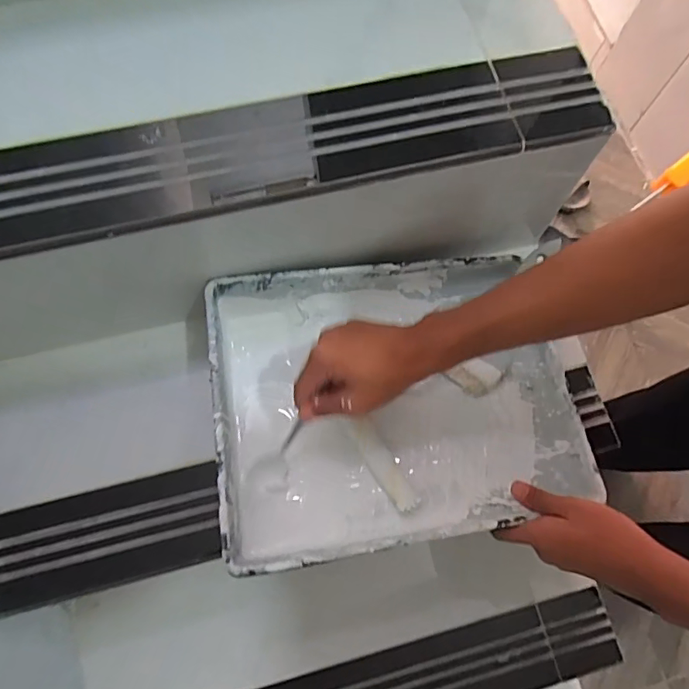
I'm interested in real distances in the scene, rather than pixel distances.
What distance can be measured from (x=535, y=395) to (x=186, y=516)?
384 mm

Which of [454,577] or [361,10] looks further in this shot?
[454,577]

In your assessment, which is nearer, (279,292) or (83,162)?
(83,162)

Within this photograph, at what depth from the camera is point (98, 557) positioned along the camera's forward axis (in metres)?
0.49

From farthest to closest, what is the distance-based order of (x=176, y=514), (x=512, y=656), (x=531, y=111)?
(x=512, y=656) > (x=176, y=514) > (x=531, y=111)

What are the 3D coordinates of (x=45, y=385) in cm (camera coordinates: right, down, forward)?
(-32.9, 4.6, 54.5)

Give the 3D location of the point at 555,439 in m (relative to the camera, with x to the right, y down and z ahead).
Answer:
(0.217, 0.098, 0.509)

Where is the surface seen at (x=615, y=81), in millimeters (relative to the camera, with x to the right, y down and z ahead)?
(819, -793, 1494)

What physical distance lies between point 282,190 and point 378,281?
6.92 inches

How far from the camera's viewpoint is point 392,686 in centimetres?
63.3

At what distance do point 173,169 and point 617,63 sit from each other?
1572 mm

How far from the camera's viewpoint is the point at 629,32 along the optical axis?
1.38m

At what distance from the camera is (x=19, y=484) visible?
1.690 feet

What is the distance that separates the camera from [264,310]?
0.57 metres

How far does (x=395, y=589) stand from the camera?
2.242 feet

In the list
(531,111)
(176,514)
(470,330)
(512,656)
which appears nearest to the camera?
(470,330)

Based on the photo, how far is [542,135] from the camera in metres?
0.44

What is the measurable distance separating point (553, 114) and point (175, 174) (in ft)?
1.11

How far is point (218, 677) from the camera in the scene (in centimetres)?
63.5

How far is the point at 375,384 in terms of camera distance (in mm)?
403

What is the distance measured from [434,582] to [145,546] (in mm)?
397

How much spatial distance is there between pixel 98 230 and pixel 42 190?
0.06 meters

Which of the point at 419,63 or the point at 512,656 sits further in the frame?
the point at 512,656
